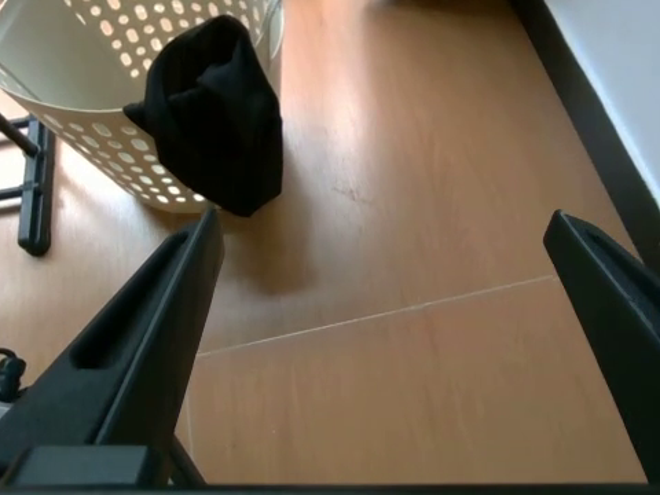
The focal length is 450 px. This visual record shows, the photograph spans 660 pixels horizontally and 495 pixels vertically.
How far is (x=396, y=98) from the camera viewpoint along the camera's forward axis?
2.675 ft

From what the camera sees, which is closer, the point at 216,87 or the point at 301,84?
the point at 216,87

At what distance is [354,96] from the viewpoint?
825 millimetres

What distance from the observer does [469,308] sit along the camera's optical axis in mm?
680

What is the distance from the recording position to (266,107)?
1.971ft

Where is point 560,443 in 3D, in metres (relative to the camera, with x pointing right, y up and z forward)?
(0.326, -0.277, 0.605)

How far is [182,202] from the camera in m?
0.717

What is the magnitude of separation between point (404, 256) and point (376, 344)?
0.149 m

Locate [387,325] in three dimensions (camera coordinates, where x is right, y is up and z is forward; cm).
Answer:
(8.8, -11.8, 67.5)

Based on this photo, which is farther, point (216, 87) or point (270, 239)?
point (270, 239)

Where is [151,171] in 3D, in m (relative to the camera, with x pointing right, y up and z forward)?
(-0.244, 0.105, 0.623)

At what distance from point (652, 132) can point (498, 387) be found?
0.427m

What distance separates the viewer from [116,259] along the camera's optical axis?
0.719m

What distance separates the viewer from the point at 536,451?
603 mm

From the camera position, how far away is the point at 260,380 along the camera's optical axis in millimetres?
651

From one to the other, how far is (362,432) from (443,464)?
0.119 meters

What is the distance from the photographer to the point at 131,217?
0.744 meters

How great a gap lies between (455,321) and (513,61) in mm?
527

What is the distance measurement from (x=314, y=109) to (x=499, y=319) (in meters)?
0.489

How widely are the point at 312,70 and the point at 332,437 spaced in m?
0.650

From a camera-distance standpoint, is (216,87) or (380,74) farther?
(380,74)
